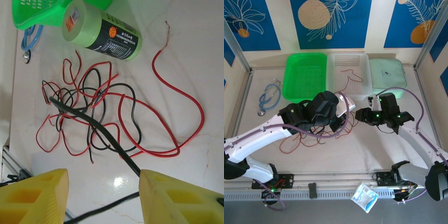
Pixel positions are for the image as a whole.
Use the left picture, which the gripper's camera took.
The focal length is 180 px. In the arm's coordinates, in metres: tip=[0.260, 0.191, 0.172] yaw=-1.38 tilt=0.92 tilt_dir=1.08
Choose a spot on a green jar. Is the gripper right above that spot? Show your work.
Green jar: at (102, 32)
Going straight down, the gripper lands at: (205, 148)
Gap right in the picture ≈ -0.085 m
Gap up in the picture ≈ 0.136 m
Picture right, in the arm's axes = (cos(yaw), sin(yaw)) = (cos(-1.38), sin(-1.38)) = (0.190, -0.982)
Picture up, in the arm's axes = (-sin(yaw), cos(yaw)) = (0.982, 0.190)
Move = gap right × picture right + gap up × picture up = -0.085 × (0.190, -0.982) + 0.136 × (0.982, 0.190) = (0.117, 0.109) m
Target = tip + move = (0.260, 0.191) + (0.117, 0.109) = (0.377, 0.300) m
Distance to move = √(0.117² + 0.109²) = 0.160 m
Lined up (within 0.02 m)? 0.160 ≥ 0.02, so no
